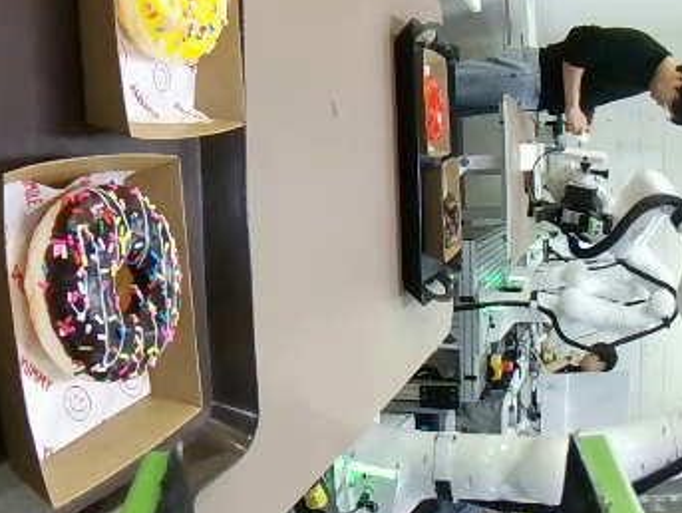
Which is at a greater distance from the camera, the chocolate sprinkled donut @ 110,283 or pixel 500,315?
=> pixel 500,315
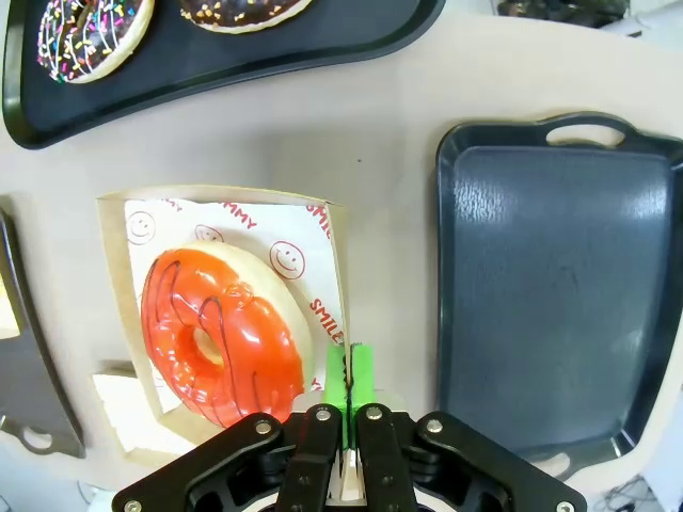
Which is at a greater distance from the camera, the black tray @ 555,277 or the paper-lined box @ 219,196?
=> the black tray
